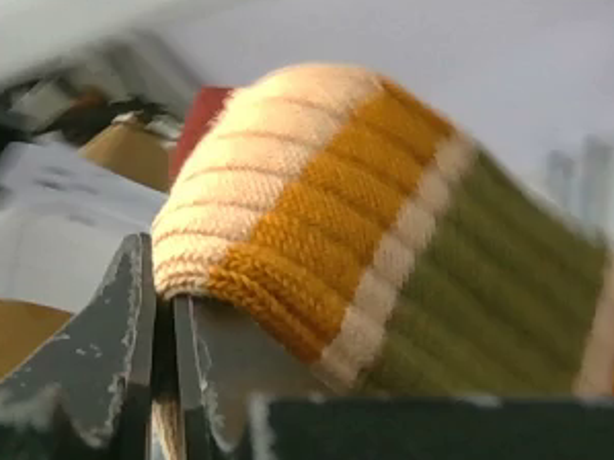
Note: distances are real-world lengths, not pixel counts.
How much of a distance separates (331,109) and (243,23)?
0.545 m

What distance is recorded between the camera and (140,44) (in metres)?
0.691

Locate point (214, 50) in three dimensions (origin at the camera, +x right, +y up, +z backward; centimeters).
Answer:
(-8.2, 15.9, -69.6)

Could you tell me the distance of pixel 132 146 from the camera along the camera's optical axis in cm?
101.2

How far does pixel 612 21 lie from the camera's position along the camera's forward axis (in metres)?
0.573

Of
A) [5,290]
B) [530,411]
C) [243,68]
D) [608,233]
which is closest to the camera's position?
[530,411]

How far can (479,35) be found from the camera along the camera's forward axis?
612mm

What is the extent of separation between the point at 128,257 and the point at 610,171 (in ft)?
1.790

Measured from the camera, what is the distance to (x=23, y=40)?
0.906 ft

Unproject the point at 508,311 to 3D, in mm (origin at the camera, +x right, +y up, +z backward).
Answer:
(34, -14, -148)

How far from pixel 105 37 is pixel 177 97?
44.6cm

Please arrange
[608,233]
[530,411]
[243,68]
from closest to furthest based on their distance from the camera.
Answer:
[530,411], [608,233], [243,68]

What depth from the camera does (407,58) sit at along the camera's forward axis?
2.109 feet

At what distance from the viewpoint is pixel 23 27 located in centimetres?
27.3

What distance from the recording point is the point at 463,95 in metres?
0.654

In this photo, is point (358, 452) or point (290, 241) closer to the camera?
point (358, 452)

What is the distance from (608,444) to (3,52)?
0.284 meters

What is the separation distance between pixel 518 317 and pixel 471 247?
1.5cm

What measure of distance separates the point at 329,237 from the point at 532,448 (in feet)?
0.318

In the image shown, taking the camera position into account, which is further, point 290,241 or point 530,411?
point 290,241

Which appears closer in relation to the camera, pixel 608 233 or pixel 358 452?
pixel 358 452

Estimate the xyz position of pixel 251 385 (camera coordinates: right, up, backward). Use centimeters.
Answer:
(-0.6, -1.5, -8.1)

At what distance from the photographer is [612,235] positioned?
1.856ft
